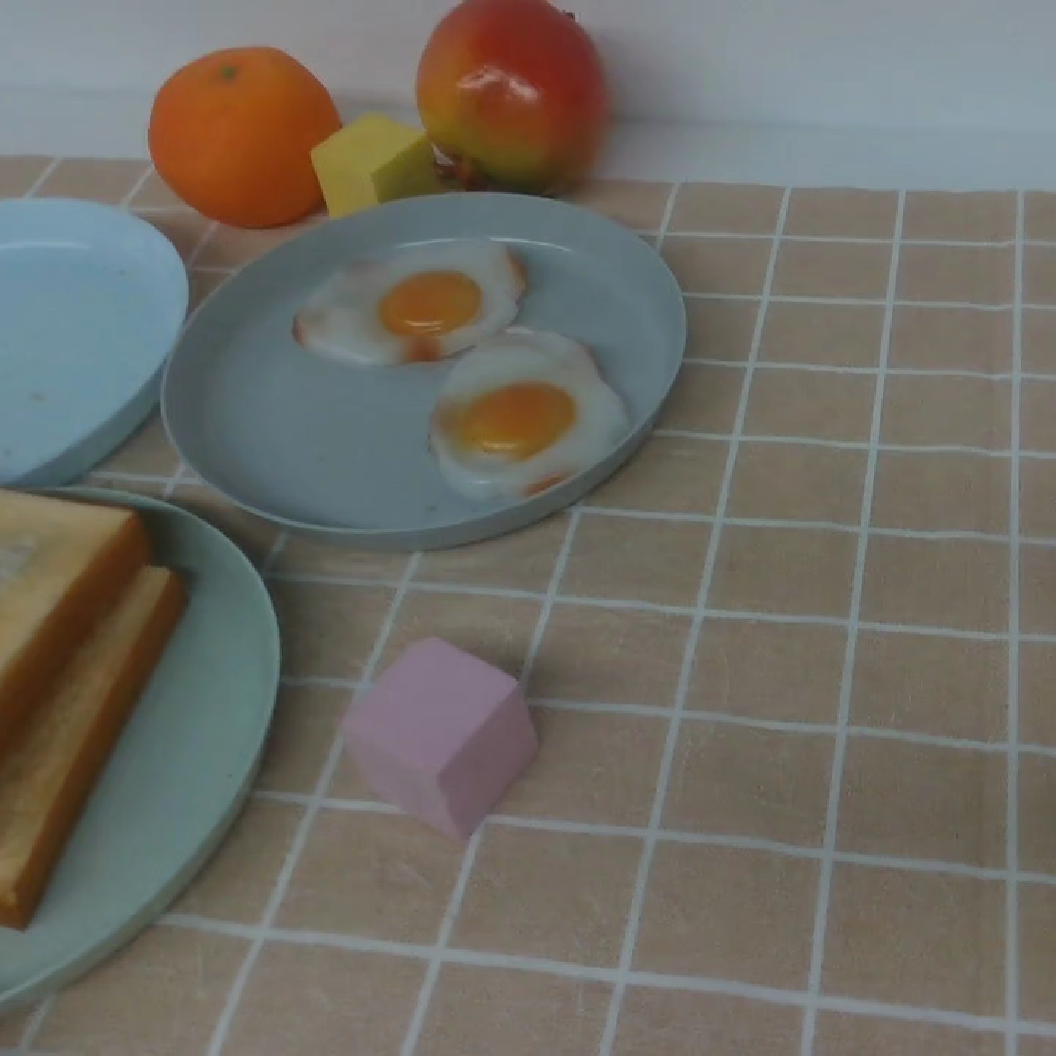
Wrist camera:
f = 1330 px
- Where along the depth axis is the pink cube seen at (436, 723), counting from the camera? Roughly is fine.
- about 0.35 meters
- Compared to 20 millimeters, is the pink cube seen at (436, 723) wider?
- yes
